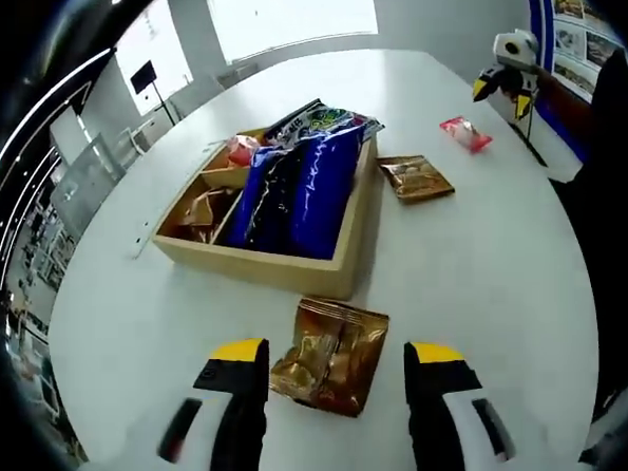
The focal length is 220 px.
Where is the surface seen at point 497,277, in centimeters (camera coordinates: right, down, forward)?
(14.4, 3.3, 12.8)

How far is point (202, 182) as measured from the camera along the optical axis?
244mm

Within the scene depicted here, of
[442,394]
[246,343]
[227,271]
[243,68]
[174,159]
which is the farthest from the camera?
[243,68]

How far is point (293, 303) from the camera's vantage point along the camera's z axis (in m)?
0.162

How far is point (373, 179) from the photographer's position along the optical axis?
8.48 inches

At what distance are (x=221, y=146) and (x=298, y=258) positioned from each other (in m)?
0.378

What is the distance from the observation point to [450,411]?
1.67 inches

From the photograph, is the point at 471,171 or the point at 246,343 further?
the point at 471,171

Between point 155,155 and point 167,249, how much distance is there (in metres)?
0.604

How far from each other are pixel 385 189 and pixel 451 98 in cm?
36.9

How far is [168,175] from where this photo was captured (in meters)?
0.396

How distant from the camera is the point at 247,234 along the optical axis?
0.508 feet

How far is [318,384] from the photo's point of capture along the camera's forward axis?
112mm

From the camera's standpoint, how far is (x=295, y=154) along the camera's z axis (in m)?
0.154

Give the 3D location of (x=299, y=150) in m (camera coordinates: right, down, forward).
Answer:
(-0.011, -0.062, 0.153)

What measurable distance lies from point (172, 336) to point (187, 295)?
45mm

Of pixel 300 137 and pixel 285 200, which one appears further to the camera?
pixel 300 137

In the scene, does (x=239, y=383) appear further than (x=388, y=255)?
No

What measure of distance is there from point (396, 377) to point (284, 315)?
3.59 inches

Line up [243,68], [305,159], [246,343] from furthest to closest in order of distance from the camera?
[243,68] → [305,159] → [246,343]

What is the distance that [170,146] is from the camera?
56.4 centimetres

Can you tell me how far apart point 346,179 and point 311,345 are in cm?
11.5

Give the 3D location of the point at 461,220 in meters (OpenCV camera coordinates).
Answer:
(0.134, -0.015, 0.169)
